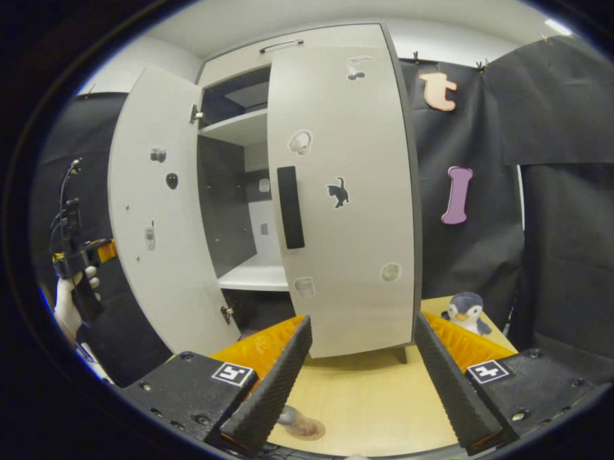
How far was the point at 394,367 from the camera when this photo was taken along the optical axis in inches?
18.21

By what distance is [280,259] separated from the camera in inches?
27.04

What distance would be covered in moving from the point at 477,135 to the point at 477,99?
0.791 ft

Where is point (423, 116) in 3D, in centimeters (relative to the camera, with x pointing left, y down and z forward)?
(-48.0, -58.6, 75.0)

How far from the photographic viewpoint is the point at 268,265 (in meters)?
0.631

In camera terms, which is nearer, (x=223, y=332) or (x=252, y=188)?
(x=223, y=332)

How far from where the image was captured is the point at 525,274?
24.34 inches

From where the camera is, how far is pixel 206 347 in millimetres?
418

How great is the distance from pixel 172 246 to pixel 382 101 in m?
0.520

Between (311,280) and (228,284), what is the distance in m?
0.256

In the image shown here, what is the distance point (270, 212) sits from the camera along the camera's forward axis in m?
0.733

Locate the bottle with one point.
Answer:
(288, 415)

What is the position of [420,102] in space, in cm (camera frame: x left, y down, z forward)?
(-47.1, -67.0, 73.9)

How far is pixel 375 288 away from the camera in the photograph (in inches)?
15.80

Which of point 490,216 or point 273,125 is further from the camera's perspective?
point 490,216

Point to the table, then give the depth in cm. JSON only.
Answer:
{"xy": [370, 398], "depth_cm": 36.7}

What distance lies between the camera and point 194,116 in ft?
1.405

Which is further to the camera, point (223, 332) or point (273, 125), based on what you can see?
point (223, 332)

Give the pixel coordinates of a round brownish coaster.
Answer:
[310,430]

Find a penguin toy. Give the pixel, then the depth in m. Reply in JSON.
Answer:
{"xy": [466, 311], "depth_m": 0.424}

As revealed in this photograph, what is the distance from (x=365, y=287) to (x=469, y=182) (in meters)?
0.788
